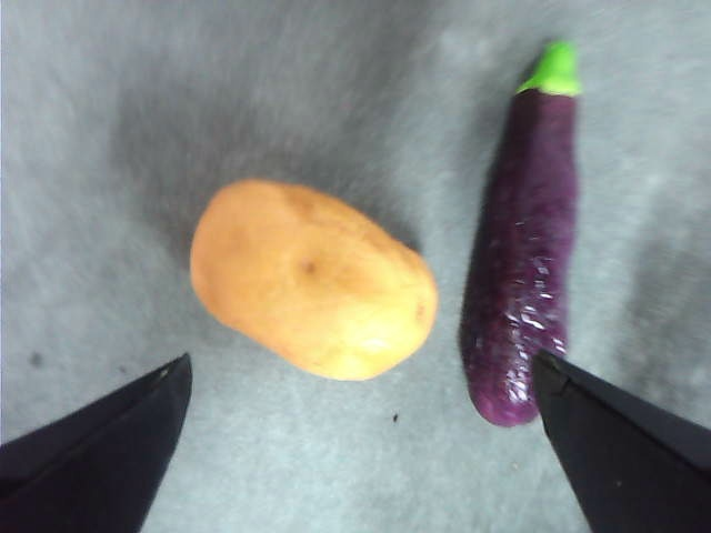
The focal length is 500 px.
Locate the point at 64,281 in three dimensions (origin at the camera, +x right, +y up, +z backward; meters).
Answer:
(-0.105, -0.005, -0.178)

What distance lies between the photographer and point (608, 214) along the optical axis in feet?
0.846

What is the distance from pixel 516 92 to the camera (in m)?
0.228

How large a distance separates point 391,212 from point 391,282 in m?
0.058

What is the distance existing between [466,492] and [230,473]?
0.117 m

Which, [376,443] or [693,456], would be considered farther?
[376,443]

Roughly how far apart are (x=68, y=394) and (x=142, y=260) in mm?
55

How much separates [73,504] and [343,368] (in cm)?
9.3

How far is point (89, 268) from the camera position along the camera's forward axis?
18.0 cm

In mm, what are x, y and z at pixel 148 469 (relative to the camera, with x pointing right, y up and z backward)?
(-46, -43, -109)

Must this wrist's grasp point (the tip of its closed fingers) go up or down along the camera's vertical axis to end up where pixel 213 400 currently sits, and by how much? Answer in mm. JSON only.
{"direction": "down", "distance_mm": 26}

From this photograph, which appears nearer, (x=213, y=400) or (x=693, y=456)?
(x=693, y=456)

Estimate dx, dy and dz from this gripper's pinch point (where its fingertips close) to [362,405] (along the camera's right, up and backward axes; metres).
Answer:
(0.000, -0.035, -0.092)

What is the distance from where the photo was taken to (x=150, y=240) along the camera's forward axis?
0.185 m

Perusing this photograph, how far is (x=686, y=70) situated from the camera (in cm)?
26.3

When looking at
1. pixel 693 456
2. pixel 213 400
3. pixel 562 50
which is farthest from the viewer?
pixel 562 50

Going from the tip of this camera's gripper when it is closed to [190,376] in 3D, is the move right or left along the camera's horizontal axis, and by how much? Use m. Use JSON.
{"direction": "left", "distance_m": 0.045}

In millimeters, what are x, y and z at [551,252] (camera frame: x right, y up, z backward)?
(76, 6, -204)

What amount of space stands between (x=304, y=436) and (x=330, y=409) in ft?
0.051

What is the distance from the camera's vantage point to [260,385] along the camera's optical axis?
0.207 metres

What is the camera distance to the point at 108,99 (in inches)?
6.89

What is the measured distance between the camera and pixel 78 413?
0.097m

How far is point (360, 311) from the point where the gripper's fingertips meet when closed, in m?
0.029

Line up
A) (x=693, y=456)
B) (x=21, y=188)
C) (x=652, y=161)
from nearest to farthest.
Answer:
1. (x=693, y=456)
2. (x=21, y=188)
3. (x=652, y=161)

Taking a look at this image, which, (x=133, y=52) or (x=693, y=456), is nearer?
(x=693, y=456)

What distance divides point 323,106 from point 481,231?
3.50 inches

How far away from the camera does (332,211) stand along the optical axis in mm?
161
